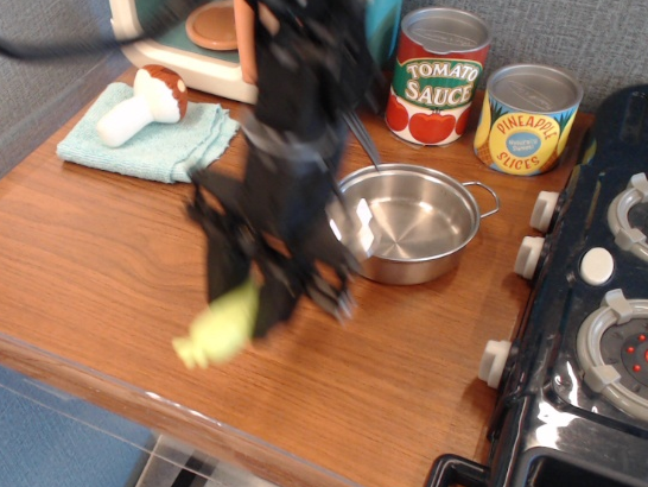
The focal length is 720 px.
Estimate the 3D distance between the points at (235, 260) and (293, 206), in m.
0.054
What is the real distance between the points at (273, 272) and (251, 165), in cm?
5.1
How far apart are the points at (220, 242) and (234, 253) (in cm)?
1.3
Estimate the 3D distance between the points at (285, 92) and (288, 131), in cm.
1.6
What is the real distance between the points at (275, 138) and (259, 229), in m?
0.047
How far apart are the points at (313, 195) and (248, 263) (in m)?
0.061
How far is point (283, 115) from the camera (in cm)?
30.0
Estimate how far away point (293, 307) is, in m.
0.371
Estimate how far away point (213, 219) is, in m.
0.355
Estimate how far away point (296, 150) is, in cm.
30.0
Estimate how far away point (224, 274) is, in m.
0.365
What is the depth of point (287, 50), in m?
0.293
